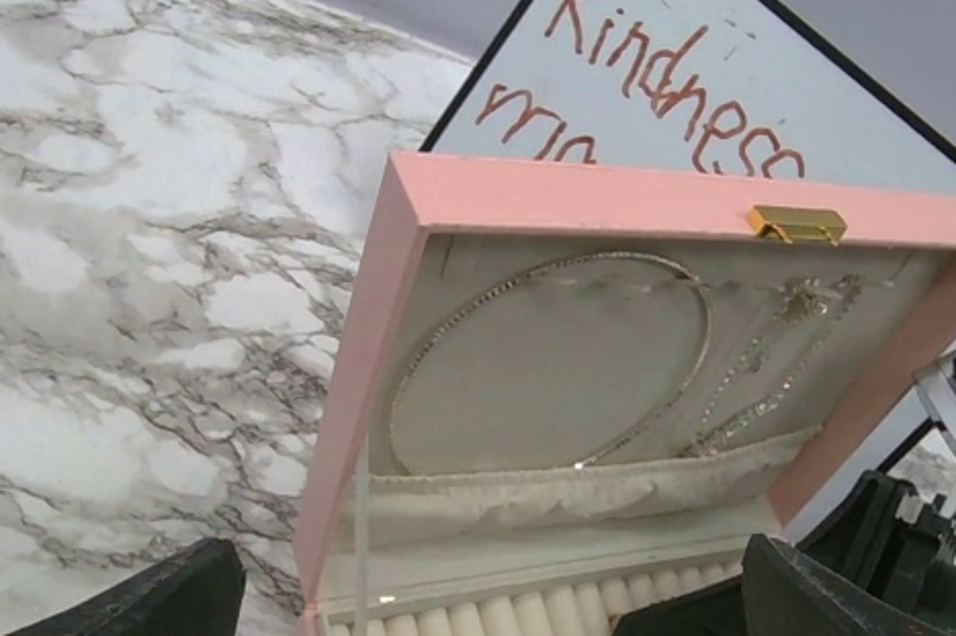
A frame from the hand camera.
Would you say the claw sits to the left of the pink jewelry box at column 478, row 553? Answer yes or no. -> No
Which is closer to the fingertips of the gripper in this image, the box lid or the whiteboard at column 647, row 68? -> The box lid
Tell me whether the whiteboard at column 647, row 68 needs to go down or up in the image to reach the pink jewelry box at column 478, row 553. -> Down
